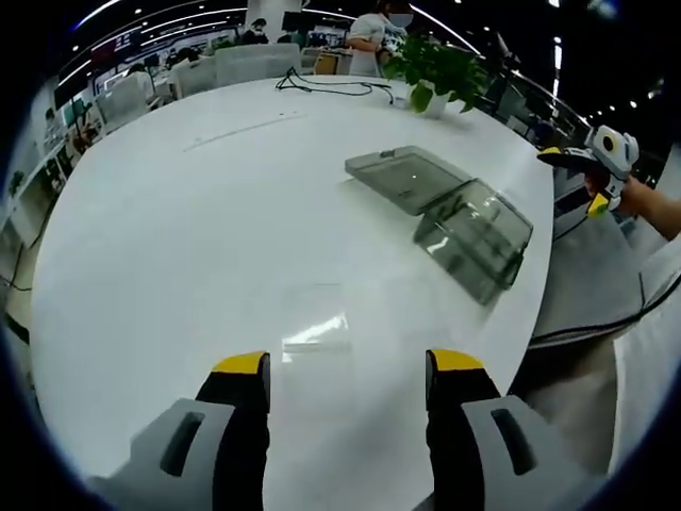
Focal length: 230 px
Q: Does the camera see the point at (435, 108) from a shorter distance than the point at (413, 360)?
A: No
Q: Find the real distance, not the image one, between the point at (275, 150) and the point at (211, 282). (in cm) Number only.
A: 24.0
Q: distance from camera to the point at (335, 143) (cm)? Number only.
A: 35.9
Q: The point at (335, 143) is how far from the point at (235, 135) (cm)? Number only.
A: 19.3
Q: Which has the lower depth value, the point at (235, 135) or the point at (211, 282)?
A: point at (211, 282)
Q: Can you see whether the point at (321, 235) or the point at (275, 150) is farther from the camera?
A: point at (275, 150)
Q: need distance the point at (321, 235) to the point at (413, 360)
(in cm) Number only.
A: 14.6
